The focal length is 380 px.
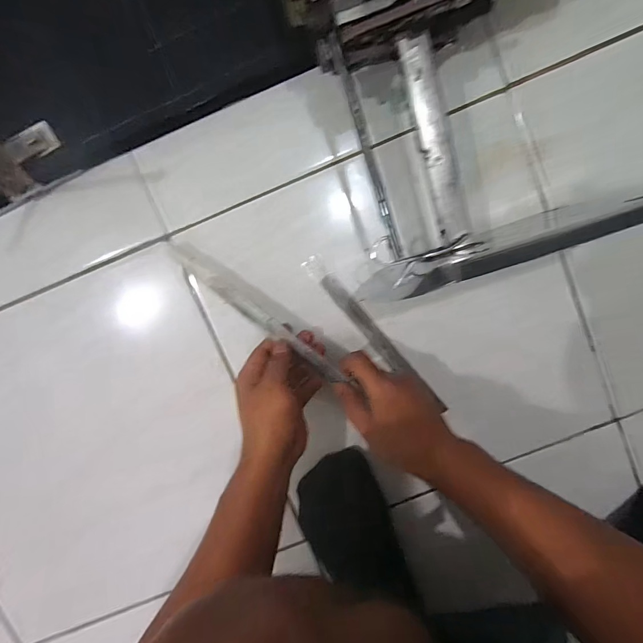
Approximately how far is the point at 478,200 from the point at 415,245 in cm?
8.2

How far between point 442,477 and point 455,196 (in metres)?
0.288

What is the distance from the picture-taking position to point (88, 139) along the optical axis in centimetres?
39.7

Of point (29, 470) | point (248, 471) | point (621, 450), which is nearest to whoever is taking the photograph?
point (248, 471)

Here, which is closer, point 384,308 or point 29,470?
point 384,308

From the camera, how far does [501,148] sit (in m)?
0.412

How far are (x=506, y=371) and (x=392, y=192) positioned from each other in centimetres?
25.1

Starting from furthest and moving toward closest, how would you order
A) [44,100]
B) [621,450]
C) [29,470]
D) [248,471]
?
[29,470]
[621,450]
[44,100]
[248,471]

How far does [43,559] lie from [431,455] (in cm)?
55.5

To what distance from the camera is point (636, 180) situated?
434 mm

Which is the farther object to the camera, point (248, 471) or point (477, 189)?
point (477, 189)

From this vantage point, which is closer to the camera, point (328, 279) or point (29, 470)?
point (328, 279)

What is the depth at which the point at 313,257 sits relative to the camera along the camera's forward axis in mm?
432

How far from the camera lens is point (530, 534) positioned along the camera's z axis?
10.89 inches

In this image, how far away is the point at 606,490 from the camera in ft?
1.583

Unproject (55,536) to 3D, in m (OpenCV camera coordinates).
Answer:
(-0.369, 0.298, 0.524)

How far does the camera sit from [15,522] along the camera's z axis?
0.508 m

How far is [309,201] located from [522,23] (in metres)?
0.283

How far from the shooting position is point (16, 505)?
1.671 ft

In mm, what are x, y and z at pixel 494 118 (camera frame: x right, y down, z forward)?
(187, -219, 407)

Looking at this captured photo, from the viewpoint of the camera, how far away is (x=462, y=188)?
0.411 metres

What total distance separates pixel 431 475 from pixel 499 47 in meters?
0.434

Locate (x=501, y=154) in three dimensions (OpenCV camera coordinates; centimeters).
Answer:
(19.6, -18.3, 41.3)
